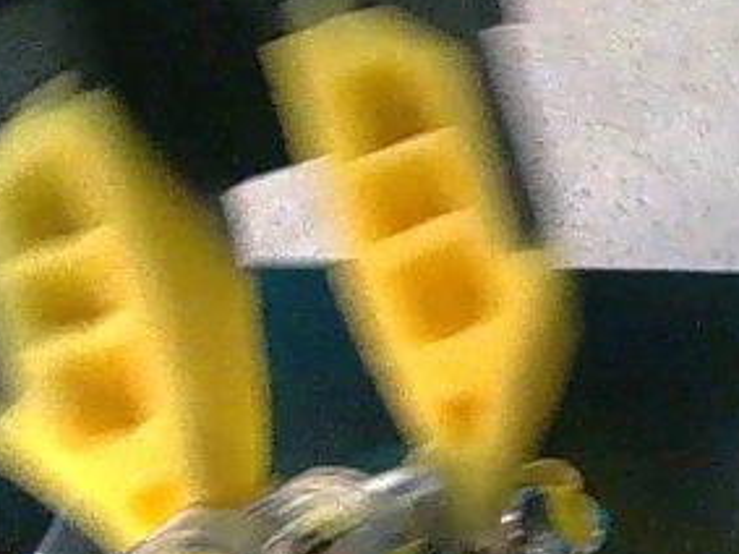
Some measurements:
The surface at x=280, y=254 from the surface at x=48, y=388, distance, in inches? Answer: 18.5
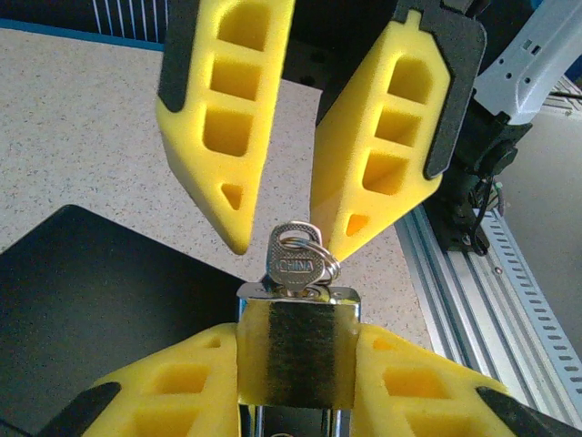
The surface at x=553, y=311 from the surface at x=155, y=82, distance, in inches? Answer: 24.2
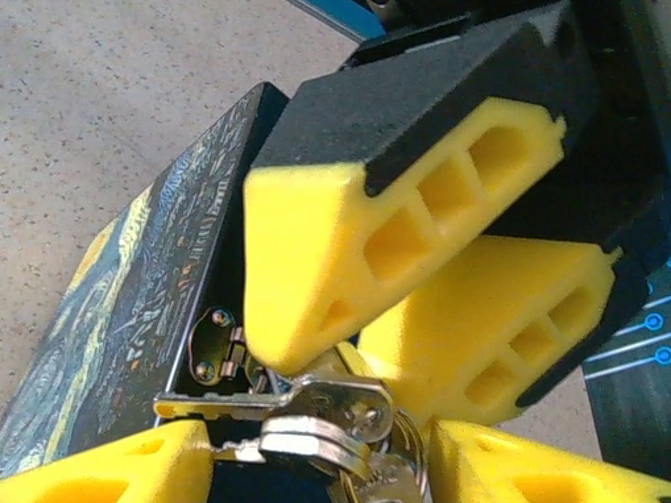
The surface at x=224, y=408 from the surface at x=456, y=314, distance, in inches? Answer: 2.1
